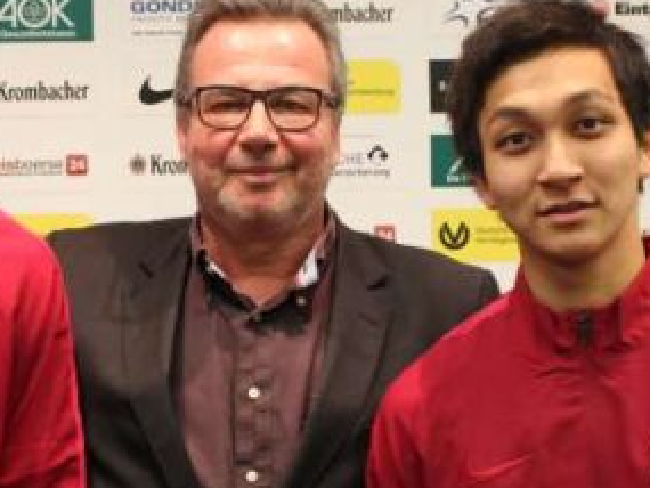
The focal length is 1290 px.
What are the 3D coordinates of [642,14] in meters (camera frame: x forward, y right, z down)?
(3.15, 0.76, -0.55)

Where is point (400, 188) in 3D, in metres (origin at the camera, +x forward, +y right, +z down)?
(3.11, 0.18, -0.13)

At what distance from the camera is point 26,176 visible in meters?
3.04

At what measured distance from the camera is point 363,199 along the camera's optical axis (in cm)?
310

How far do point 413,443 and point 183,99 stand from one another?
2.16 feet

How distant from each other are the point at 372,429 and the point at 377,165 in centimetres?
134

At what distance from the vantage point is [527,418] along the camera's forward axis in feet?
5.53

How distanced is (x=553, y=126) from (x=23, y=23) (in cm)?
172

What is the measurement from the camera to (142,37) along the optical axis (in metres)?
3.07

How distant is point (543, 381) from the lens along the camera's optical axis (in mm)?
1697

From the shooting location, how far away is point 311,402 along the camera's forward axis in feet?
6.15

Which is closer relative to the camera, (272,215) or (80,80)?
(272,215)

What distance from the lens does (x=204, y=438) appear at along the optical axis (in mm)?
1862

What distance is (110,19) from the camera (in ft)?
10.0

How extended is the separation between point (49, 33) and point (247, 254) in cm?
129

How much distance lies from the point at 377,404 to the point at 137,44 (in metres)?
1.48

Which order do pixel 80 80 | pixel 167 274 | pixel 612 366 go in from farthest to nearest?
pixel 80 80 > pixel 167 274 > pixel 612 366

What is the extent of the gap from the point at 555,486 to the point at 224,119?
0.73 metres

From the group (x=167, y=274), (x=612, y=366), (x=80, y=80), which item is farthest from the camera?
(x=80, y=80)

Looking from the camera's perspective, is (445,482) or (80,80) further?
(80,80)

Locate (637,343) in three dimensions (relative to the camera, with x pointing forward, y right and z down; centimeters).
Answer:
(169, 40, 13)

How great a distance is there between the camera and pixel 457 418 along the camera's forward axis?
173 cm

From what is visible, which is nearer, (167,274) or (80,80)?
(167,274)
